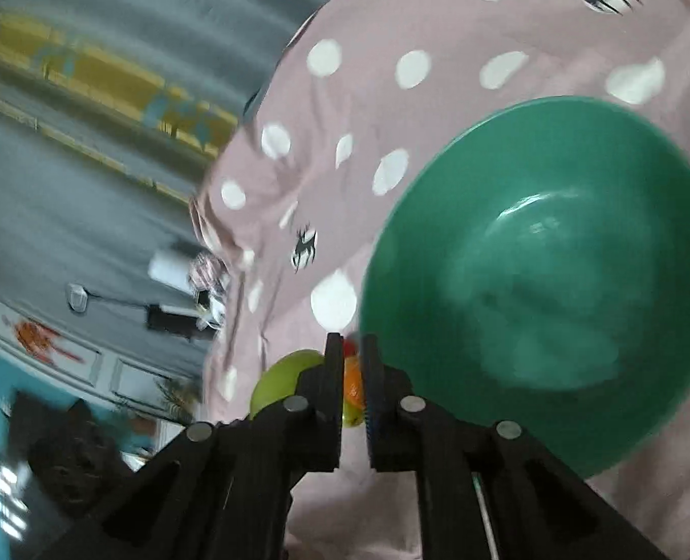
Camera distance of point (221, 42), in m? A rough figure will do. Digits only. 0.69
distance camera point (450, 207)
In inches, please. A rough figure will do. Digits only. 9
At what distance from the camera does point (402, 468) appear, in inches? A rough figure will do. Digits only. 3
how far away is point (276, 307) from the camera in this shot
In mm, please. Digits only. 485
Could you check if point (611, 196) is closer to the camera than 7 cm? no
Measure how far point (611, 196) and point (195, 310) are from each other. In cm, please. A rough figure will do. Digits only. 166
